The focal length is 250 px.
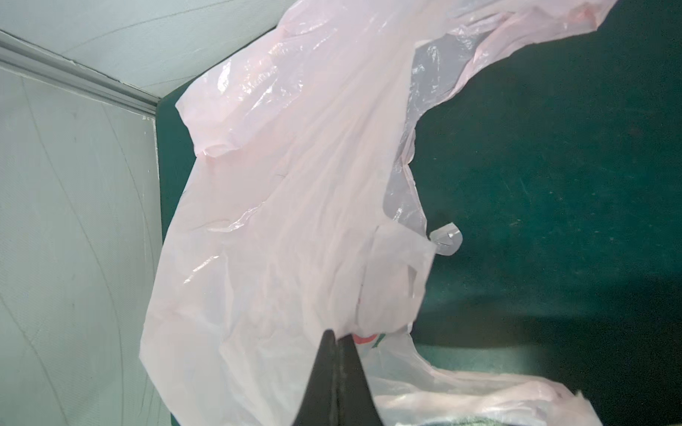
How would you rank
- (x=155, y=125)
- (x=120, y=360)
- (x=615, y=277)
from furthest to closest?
(x=155, y=125), (x=120, y=360), (x=615, y=277)

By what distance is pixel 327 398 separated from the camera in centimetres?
6.6

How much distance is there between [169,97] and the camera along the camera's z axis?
17.91 inches

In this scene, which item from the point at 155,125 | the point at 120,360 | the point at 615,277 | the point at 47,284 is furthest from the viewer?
the point at 155,125

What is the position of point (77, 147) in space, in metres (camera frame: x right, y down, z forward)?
(-0.421, -0.098, 0.386)

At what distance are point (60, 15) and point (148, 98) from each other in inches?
6.76

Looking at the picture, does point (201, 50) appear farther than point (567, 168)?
Yes

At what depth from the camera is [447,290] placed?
0.246 m

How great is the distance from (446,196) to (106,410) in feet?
1.776

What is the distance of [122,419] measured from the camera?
38.0 centimetres

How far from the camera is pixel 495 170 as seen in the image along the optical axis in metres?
0.231

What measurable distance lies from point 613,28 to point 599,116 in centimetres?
6.5

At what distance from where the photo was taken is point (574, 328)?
0.206 m

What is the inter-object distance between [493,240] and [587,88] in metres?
0.136

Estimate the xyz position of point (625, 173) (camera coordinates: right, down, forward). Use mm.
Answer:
(217, -29, 195)

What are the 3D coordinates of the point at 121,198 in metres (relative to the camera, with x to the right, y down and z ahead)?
(-0.383, -0.024, 0.428)

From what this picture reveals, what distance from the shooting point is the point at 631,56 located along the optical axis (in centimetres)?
19.4

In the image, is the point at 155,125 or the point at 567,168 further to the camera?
the point at 155,125

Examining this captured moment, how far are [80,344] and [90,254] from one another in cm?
11.9

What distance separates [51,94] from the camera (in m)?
0.364

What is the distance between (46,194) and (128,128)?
0.163 m

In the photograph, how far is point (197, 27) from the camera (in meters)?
0.332

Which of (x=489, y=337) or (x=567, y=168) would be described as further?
(x=489, y=337)
